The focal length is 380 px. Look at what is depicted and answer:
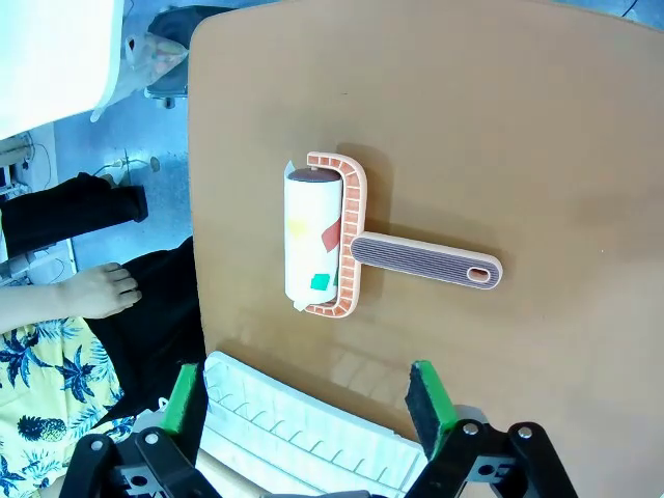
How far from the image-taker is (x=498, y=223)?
24.3cm

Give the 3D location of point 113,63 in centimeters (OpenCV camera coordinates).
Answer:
(-24.2, -21.2, 32.9)

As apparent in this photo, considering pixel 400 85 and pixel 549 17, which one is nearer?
pixel 549 17

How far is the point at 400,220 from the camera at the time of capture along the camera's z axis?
28.5 cm

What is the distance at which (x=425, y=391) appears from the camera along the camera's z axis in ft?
0.375

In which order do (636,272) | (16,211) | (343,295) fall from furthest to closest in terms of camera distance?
(16,211) > (343,295) > (636,272)

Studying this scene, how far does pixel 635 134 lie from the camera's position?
16.8 centimetres

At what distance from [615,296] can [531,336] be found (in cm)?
7.3

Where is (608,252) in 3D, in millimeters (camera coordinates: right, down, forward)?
(182, -3, 203)

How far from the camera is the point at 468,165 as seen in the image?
0.242 m

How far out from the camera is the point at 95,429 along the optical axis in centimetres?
52.4

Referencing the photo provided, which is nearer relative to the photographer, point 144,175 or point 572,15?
point 572,15

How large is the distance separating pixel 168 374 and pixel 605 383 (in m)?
0.766

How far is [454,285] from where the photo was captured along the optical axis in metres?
0.278

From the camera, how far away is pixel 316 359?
1.307 feet

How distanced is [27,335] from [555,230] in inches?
28.65

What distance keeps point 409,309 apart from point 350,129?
15.4 cm

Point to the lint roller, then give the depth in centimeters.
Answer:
(332, 241), 28.2 centimeters
